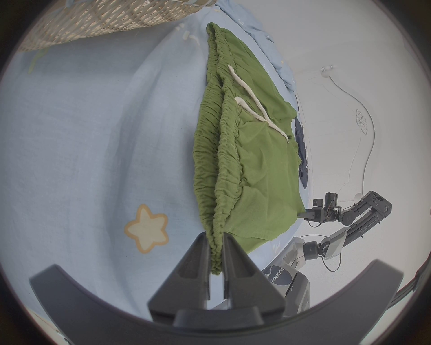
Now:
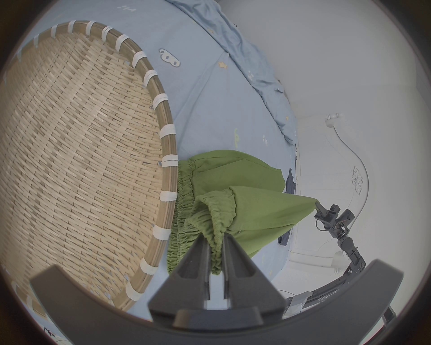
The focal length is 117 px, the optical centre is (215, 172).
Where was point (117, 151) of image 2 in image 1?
moved
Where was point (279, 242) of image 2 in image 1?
[301, 176]
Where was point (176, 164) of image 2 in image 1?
moved
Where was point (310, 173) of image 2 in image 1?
[315, 120]
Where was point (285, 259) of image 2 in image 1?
[306, 206]
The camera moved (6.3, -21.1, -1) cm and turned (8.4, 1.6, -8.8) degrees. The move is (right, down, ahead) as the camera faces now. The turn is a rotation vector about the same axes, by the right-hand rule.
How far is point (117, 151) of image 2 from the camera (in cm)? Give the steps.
Same point in image 1: it moved, so can't triangulate
Depth by eye ≈ 10.2 cm
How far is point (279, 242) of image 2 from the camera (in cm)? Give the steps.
Same point in image 1: (301, 176)
Lens distortion: too large to triangulate
Depth by eye ≈ 50.7 cm
